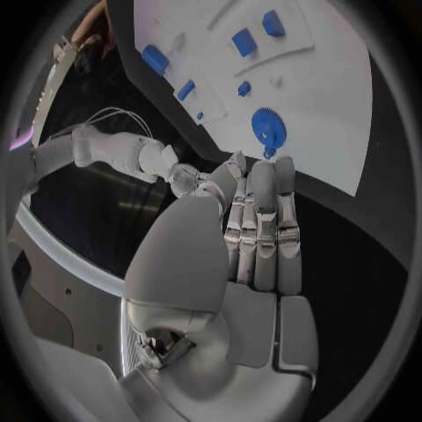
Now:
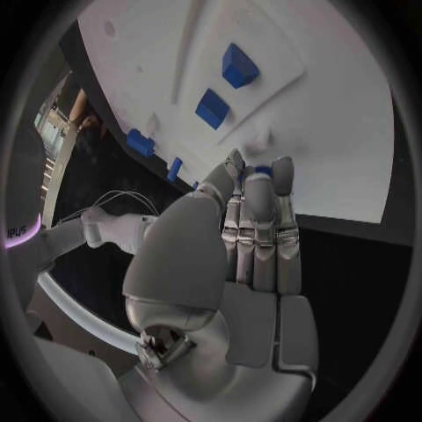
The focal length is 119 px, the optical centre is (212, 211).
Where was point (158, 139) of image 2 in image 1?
[175, 60]
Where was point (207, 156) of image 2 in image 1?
[220, 86]
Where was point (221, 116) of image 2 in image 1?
[250, 49]
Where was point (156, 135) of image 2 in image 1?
[174, 55]
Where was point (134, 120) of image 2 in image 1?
[159, 34]
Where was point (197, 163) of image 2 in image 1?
[209, 90]
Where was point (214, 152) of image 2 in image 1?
[230, 83]
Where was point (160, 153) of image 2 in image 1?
[169, 76]
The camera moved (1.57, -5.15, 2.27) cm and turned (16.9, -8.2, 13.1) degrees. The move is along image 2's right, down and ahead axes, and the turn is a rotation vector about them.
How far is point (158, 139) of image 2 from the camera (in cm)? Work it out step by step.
Same point in image 1: (175, 60)
Lens distortion: too large to triangulate
Depth by eye ≈ 21.4 cm
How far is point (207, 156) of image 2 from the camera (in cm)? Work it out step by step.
Same point in image 1: (220, 86)
Lens distortion: too large to triangulate
Depth by eye ≈ 18.1 cm
